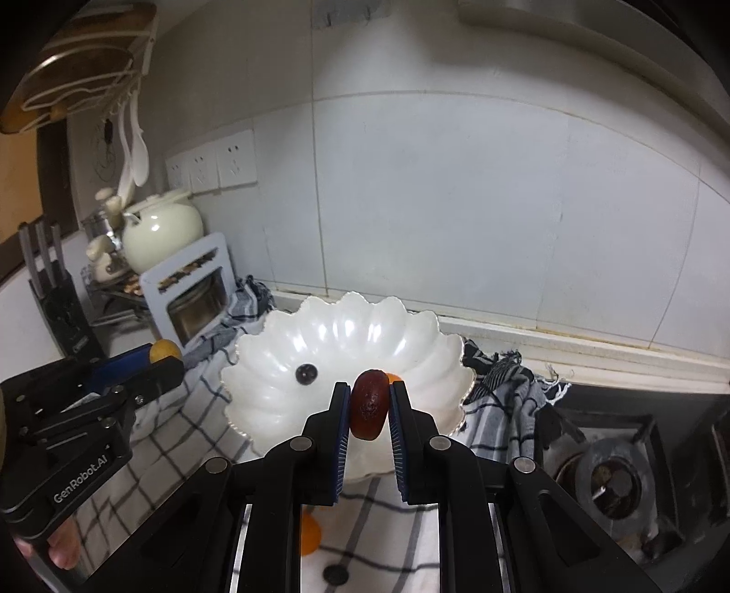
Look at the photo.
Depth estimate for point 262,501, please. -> 5 centimeters.
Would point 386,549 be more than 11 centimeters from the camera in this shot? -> Yes.
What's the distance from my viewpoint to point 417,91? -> 26 centimeters.
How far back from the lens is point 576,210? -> 27 centimeters.
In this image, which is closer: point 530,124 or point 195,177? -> Point 530,124.
